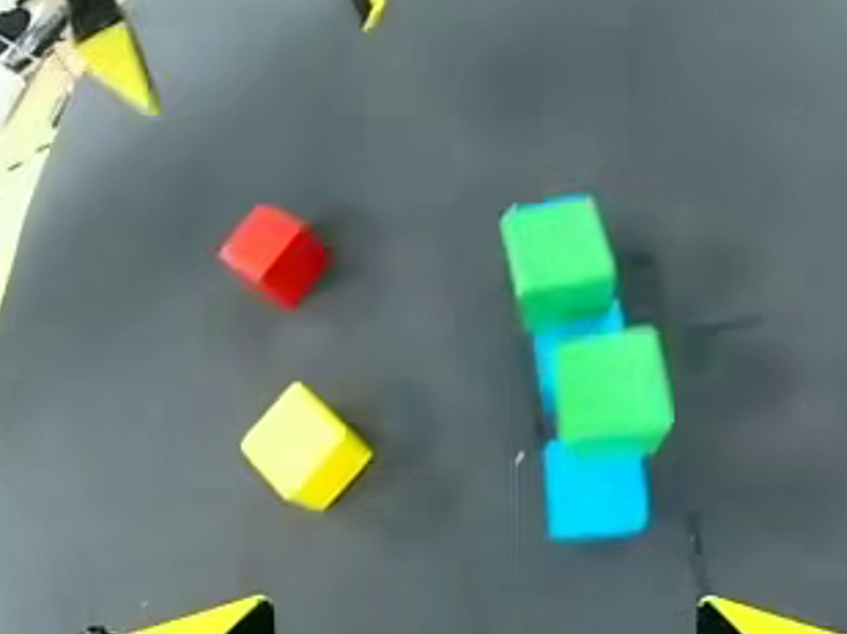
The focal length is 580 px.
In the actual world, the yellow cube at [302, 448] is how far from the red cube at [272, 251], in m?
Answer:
0.088m
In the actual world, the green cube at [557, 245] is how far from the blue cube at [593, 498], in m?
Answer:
0.078m
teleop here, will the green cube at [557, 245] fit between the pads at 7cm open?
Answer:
yes
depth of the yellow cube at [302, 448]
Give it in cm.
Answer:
18.9cm
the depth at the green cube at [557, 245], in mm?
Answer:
173mm
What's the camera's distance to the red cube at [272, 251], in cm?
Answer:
22.0cm
